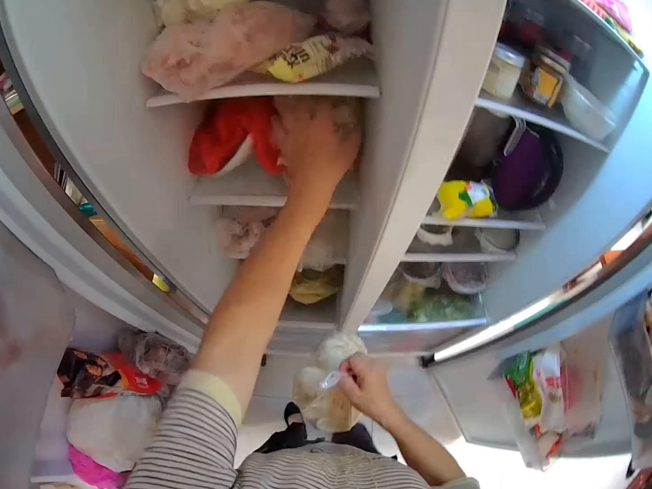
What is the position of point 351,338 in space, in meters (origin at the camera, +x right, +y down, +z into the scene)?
(0.047, 0.168, 0.481)

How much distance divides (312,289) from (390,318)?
15.69 inches

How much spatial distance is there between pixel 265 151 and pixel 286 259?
18.7 centimetres

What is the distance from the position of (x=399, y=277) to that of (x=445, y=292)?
0.173 meters

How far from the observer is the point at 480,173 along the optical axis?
52.7 cm

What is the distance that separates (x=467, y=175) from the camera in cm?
52.8

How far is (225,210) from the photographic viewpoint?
0.605 metres

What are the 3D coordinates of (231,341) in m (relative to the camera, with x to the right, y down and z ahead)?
(-0.090, 0.096, 0.249)

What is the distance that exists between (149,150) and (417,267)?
787 millimetres

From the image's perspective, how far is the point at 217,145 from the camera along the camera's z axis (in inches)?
16.22

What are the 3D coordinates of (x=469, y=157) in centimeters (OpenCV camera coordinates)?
(29.6, -17.3, 49.4)

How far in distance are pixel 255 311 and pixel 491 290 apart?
76.3 cm

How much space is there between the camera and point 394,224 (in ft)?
0.945

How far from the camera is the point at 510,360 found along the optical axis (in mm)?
582

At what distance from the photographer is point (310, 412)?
1.332 ft

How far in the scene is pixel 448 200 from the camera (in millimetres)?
490

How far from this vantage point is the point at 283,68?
0.243 metres
